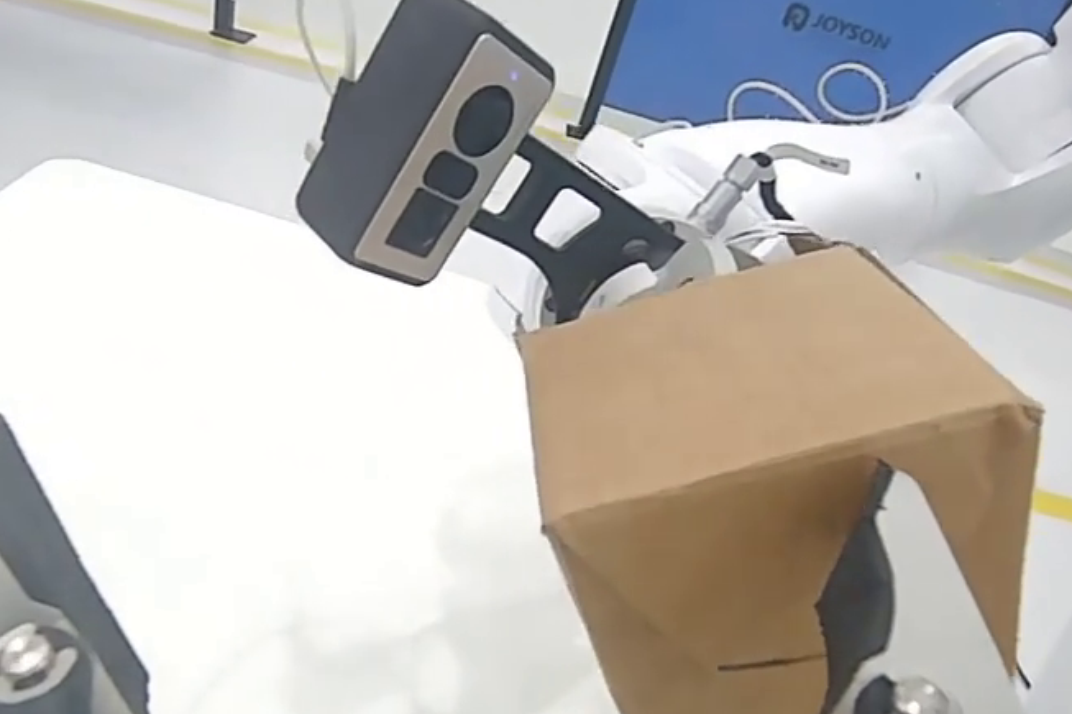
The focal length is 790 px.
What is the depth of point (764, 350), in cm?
15.8
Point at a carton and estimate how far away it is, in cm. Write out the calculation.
Position in the image: (770, 445)
Opposite edges: (568, 590), (1041, 428)
Apparent span = √((1041 − 568)² + (590 − 428)²) = 500 px
Actual span ≈ 8.5 cm
Depth = focal length × actual span / apparent span = 790 × 8.5 / 500 = 13.4 cm
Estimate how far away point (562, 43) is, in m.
2.847
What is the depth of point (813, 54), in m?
2.791
